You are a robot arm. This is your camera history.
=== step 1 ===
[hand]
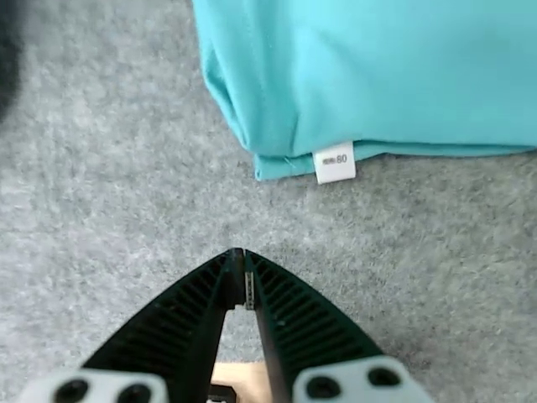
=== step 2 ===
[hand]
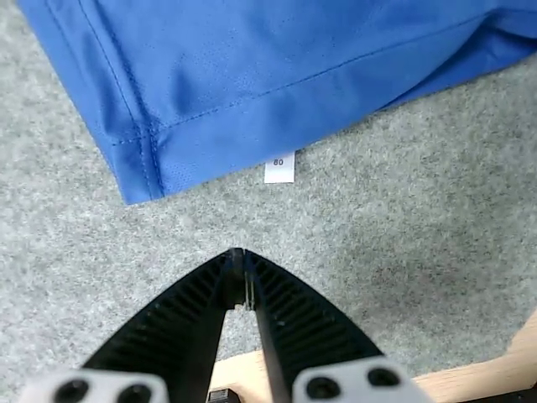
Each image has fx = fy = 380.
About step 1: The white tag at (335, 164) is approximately 15 mm in width.
